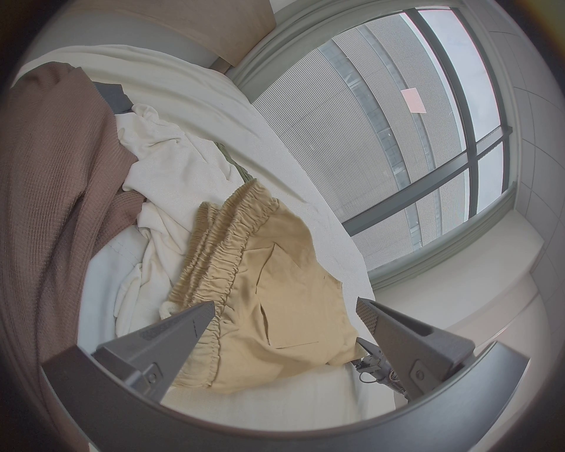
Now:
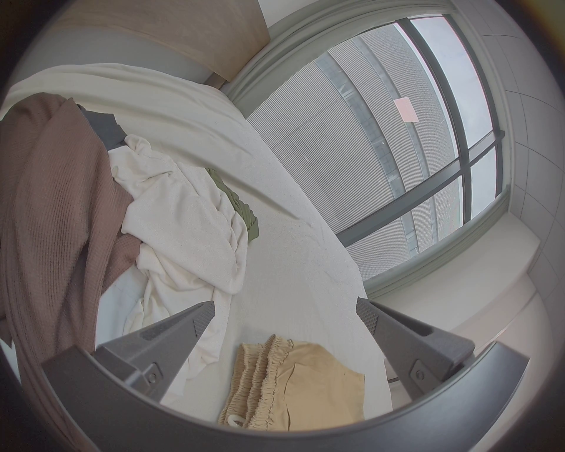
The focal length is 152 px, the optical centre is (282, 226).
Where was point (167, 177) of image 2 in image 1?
[175, 143]
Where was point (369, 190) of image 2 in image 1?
[375, 180]
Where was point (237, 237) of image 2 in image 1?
hidden
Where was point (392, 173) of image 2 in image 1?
[397, 166]
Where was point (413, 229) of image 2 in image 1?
[417, 222]
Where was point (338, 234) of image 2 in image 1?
[343, 223]
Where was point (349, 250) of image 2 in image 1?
[354, 240]
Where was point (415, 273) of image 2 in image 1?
[418, 266]
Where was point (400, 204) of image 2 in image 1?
[405, 196]
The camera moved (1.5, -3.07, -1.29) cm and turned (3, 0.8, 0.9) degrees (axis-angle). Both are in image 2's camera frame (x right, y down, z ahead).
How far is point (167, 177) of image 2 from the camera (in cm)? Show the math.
Same point in image 1: (175, 143)
Lens distortion: too large to triangulate
Estimated depth ≈ 17.1 cm
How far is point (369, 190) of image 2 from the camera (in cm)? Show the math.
Same point in image 1: (375, 180)
Lens distortion: too large to triangulate
Estimated depth ≈ 127.4 cm
